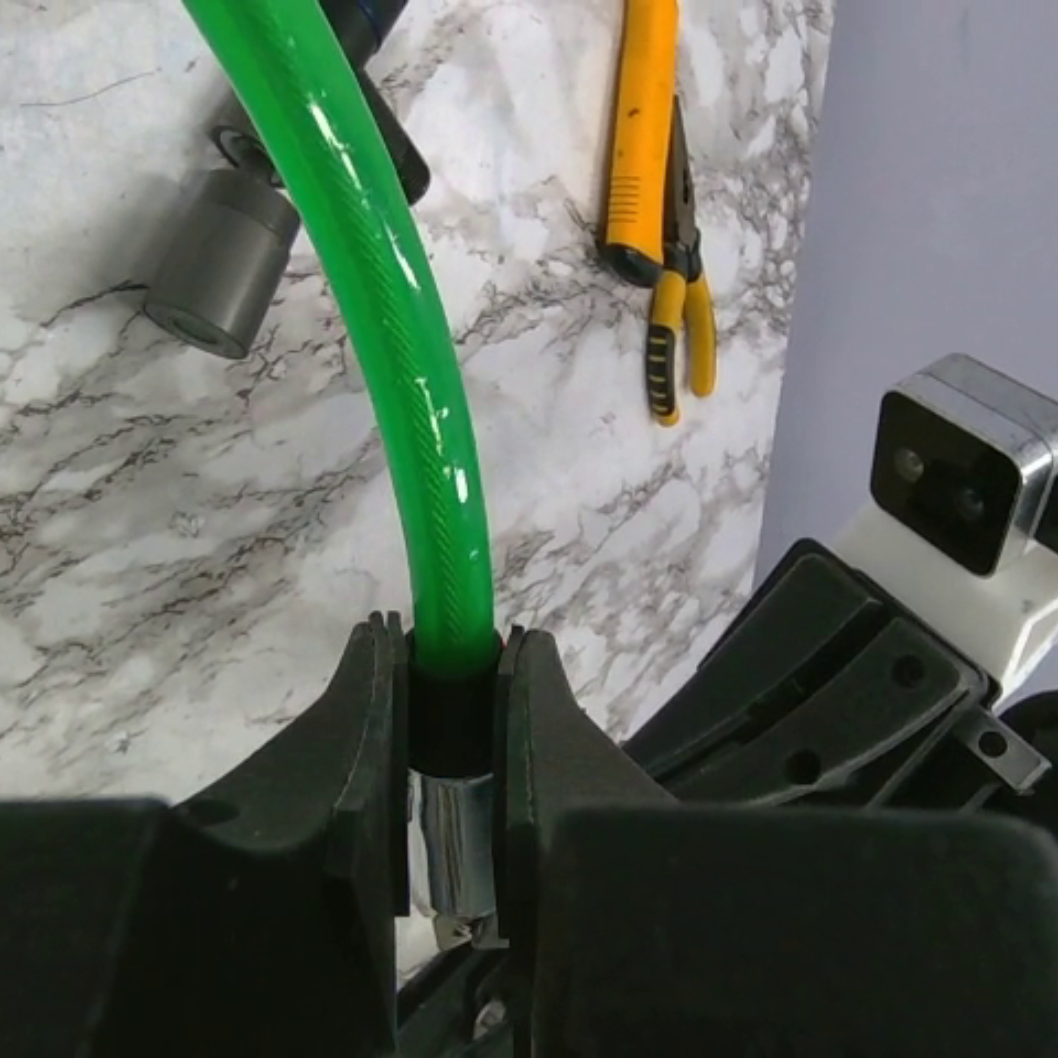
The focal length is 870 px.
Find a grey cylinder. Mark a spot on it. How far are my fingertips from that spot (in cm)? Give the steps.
Where the fingertips would meet: pixel (466, 649), depth: about 14.9 cm
Grey cylinder: pixel (221, 270), depth: about 21.1 cm
Forward = object depth - fingertip depth = 21.1 - 14.9 = 6.2 cm
Right of the fingertips: about -6.3 cm
Down from the fingertips: about -8.5 cm
Straight-line distance = sqrt(forward^2 + right^2 + down^2) = sqrt(6.2^2 + (-6.3)^2 + (-8.5)^2) = 12.3 cm
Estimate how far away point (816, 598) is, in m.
0.216
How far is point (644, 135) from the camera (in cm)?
37.2
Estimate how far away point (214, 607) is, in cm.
27.5
